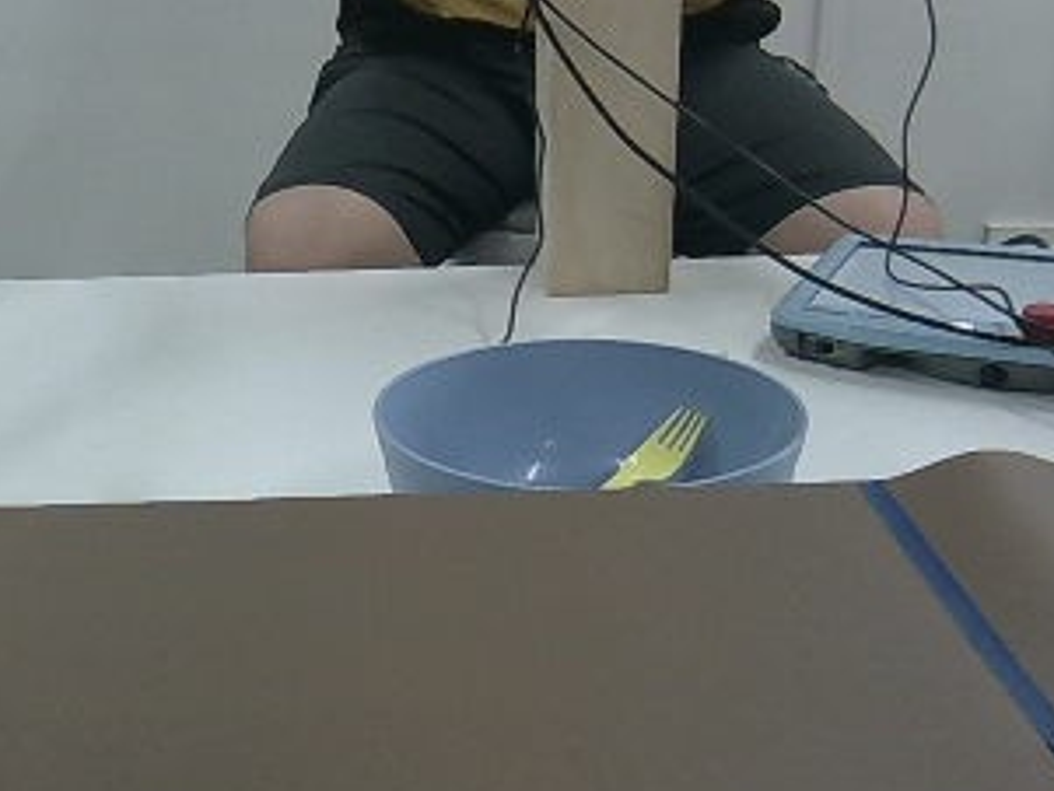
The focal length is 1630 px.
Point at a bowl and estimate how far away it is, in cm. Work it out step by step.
Position in the image: (516, 414)
Opposite edges: (376, 419), (803, 408)
Apparent size = √((803 − 376)² + (419 − 408)²) = 427 px
Real size ≈ 19.6 cm
Distance from the camera = focal length × real size ÷ apparent size = 1630 × 19.6 ÷ 427 = 74.8 cm
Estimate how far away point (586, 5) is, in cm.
114.5
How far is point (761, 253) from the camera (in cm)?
128.8
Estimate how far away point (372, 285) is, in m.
1.245
